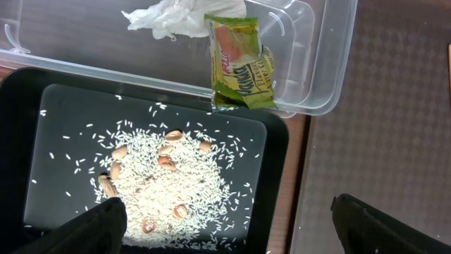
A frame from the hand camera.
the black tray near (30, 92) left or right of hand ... Left.
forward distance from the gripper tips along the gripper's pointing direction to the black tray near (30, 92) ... 14.2 cm.
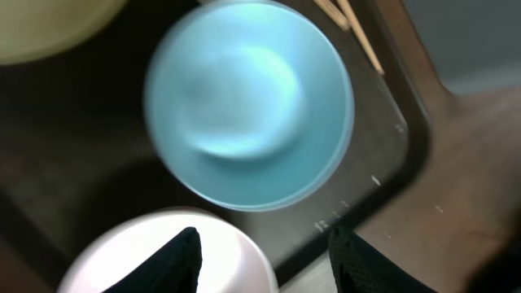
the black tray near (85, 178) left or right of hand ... Left.
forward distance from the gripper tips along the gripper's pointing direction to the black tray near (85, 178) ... 7.7 cm.
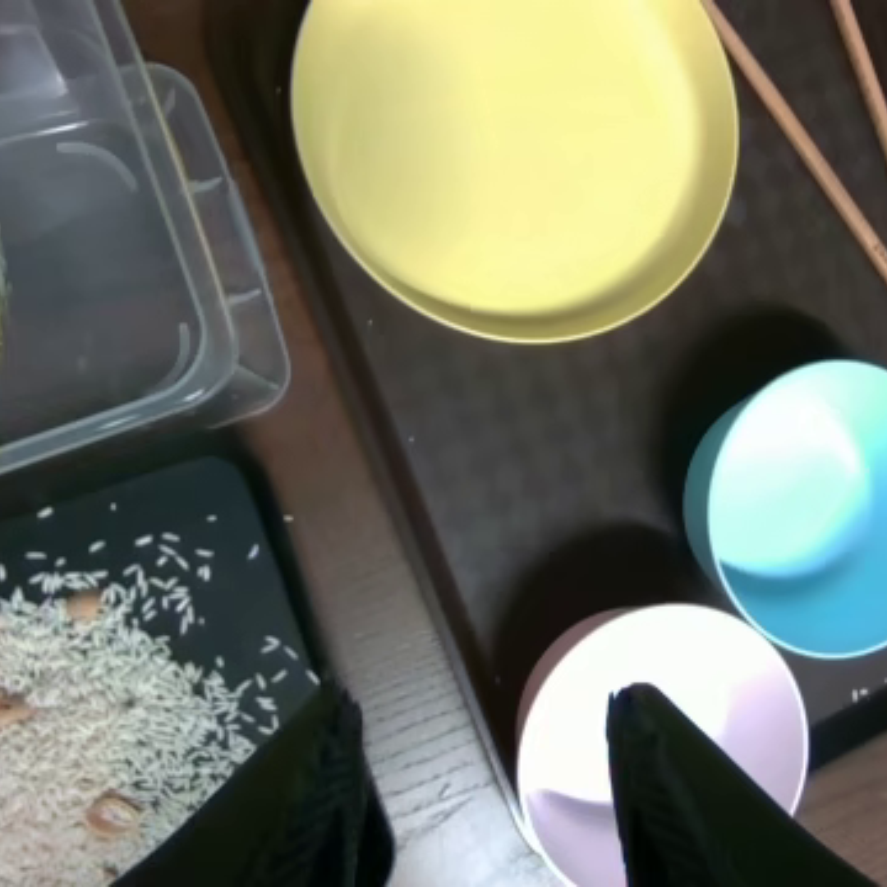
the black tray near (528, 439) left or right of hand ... Right.
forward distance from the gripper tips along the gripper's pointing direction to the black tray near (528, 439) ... 23.7 cm.
